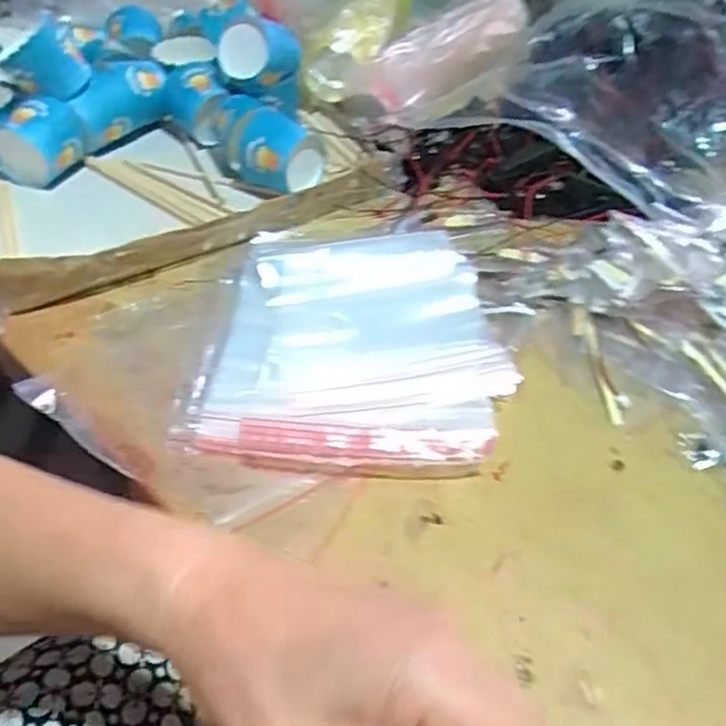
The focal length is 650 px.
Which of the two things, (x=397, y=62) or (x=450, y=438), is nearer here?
(x=450, y=438)

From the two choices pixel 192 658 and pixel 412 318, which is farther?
pixel 412 318

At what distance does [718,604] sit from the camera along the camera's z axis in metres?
0.31

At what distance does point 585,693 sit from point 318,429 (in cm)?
17.4

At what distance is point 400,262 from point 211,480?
20.6 cm

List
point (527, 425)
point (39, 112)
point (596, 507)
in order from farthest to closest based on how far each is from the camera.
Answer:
point (39, 112), point (527, 425), point (596, 507)

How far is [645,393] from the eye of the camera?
39.6 centimetres

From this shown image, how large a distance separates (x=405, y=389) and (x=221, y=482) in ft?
0.37

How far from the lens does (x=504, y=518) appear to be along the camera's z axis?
0.34m

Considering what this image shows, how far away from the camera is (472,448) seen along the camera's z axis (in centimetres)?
34.0

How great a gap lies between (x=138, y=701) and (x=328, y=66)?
0.54 meters

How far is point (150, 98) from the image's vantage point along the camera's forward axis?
0.56m

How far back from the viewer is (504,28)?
0.76 m

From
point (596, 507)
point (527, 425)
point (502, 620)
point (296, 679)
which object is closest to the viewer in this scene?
point (296, 679)

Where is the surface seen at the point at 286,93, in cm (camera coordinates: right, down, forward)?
(-7.0, -24.3, 59.1)

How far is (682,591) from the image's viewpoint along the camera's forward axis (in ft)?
1.02

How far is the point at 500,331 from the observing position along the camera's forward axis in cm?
42.3

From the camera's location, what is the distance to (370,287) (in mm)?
444

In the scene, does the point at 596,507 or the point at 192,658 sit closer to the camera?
the point at 192,658

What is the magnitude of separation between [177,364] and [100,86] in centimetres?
28.5

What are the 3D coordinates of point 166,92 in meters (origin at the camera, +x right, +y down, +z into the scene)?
(-0.170, -0.234, 0.568)

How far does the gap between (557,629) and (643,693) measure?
0.136 feet

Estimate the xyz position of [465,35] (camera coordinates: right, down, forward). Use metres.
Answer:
(0.106, -0.337, 0.673)
